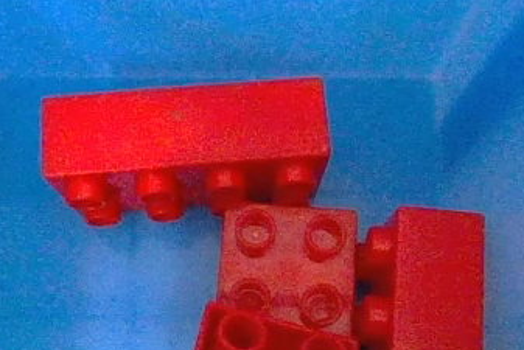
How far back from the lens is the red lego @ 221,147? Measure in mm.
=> 134 millimetres
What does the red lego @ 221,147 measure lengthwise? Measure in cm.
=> 6.3 centimetres
